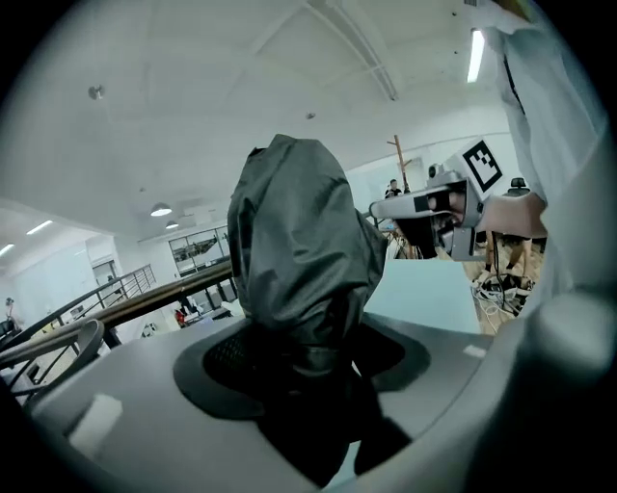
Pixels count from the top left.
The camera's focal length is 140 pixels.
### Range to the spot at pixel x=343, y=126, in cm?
362.0 centimeters

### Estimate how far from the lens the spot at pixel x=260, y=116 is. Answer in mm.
2671 millimeters

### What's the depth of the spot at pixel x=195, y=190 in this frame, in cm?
471.9 centimeters

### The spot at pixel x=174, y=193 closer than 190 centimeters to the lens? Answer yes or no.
No

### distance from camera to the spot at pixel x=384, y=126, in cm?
304.8 centimeters

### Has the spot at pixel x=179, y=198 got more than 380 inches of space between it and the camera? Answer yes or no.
No

